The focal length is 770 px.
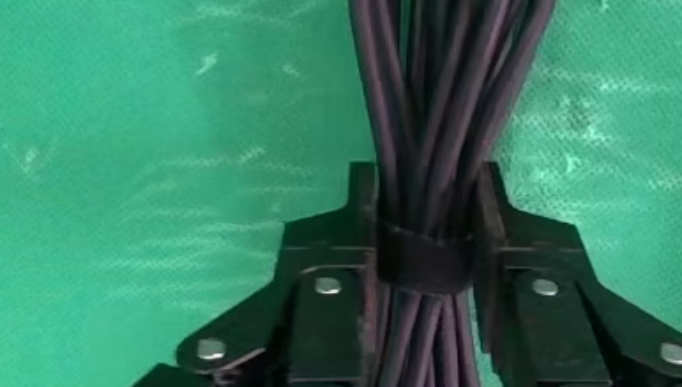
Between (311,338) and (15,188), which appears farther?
(15,188)

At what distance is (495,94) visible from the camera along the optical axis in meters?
0.15

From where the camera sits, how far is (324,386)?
0.10m

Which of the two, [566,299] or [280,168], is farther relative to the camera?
[280,168]

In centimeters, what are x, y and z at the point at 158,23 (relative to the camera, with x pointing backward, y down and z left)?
(-16.9, -3.7, 3.9)

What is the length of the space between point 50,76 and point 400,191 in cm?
8.3

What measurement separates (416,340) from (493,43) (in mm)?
60

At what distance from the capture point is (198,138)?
0.17 metres

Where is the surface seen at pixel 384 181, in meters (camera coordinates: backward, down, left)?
(-0.153, -0.003, -0.009)

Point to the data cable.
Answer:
[444, 45]

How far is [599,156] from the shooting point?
16.8cm

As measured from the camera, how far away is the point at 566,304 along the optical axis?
114 millimetres

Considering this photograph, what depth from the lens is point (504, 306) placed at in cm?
12.2

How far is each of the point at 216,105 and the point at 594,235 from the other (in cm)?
9.0

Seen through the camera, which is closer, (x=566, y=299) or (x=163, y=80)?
(x=566, y=299)

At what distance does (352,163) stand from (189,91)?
40mm

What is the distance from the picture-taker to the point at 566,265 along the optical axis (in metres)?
0.12

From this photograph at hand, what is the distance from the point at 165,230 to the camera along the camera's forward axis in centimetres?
17.8
